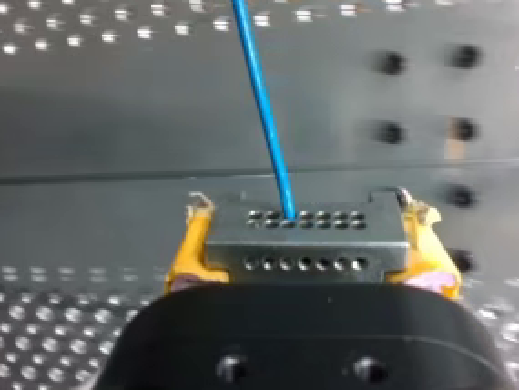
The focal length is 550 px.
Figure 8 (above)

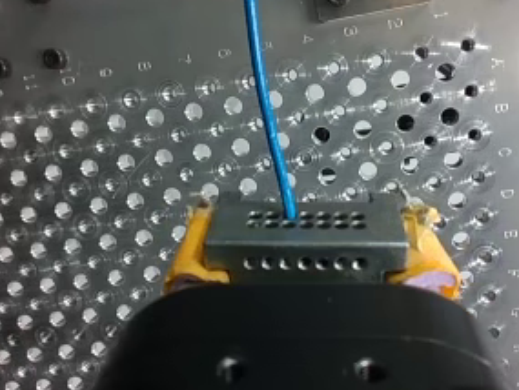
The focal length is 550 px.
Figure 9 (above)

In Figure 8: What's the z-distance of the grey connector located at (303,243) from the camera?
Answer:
Seen from the camera, the grey connector located at (303,243) lies at a depth of 11.2 cm.
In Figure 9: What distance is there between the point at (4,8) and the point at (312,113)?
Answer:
The straight-line distance between the point at (4,8) and the point at (312,113) is 15.9 cm.
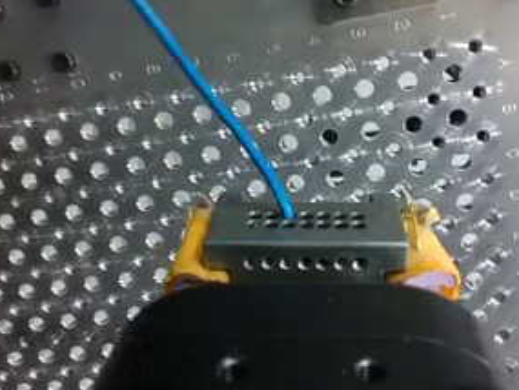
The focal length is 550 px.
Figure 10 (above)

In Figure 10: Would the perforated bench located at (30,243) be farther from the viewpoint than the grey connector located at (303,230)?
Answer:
yes
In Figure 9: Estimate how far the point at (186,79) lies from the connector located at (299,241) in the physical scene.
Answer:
Between the connector located at (299,241) and the point at (186,79), the distance is 17.9 cm.
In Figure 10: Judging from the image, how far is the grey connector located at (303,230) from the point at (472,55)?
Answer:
Taking depth into account, the grey connector located at (303,230) and the point at (472,55) are 18.6 cm apart.
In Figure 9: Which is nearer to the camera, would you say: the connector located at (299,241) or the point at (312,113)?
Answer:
Comparing the connector located at (299,241) with the point at (312,113), the nearer to the camera is the connector located at (299,241).
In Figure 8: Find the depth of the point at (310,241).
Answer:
The distance from the camera to the point at (310,241) is 11.2 cm.
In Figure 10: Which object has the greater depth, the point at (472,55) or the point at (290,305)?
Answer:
Between the point at (472,55) and the point at (290,305), the object deeper in the scene is the point at (472,55).
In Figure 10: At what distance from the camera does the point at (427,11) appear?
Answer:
From where the picture was taken, the point at (427,11) is about 25.7 cm away.
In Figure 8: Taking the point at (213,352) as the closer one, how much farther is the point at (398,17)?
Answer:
The difference in camera distance, the point at (398,17) minus the point at (213,352), is 16.0 cm.
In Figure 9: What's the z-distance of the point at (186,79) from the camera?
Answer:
The point at (186,79) appears at a camera distance of 27.2 cm.
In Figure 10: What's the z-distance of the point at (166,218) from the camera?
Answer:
In camera coordinates, the point at (166,218) has a depth of 28.8 cm.
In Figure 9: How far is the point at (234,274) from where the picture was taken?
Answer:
The point at (234,274) is at a depth of 11.5 cm.
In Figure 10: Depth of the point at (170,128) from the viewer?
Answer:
The depth of the point at (170,128) is 27.9 cm.
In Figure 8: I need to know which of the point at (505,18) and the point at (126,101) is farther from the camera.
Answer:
Out of the point at (505,18) and the point at (126,101), the one further from the camera is the point at (126,101).
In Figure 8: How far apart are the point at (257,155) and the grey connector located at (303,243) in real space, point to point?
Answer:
A straight line from the point at (257,155) to the grey connector located at (303,243) would be 16.0 cm long.
